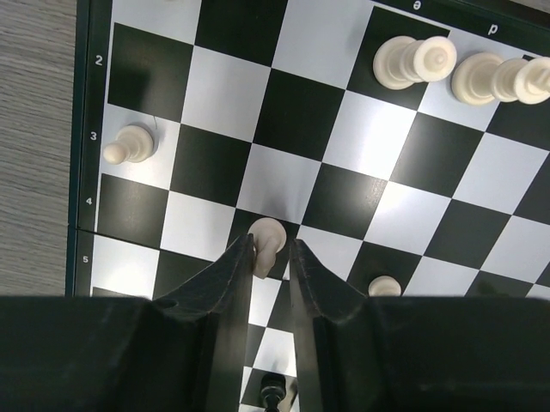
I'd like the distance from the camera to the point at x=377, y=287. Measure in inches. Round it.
7 in
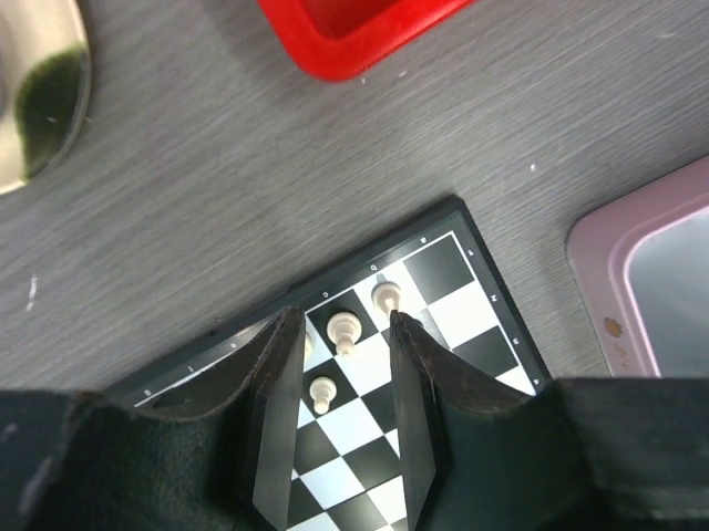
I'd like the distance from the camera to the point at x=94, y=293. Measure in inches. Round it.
10 in
